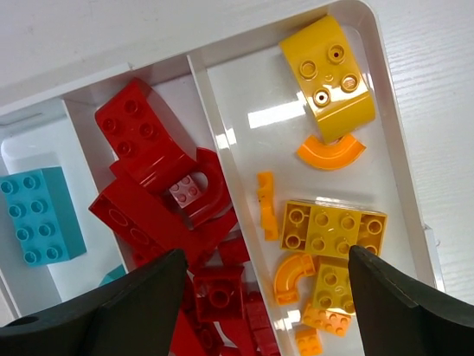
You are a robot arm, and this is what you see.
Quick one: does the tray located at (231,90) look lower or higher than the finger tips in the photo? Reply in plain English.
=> In the photo, the tray located at (231,90) appears higher than the finger tips.
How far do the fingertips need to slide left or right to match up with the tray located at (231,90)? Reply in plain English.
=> My estimate is 2.5 cm left.
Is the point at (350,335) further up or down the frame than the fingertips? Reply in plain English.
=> In the frame, the point at (350,335) appears further down.
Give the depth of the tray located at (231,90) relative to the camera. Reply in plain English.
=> It's about 22.0 cm away.
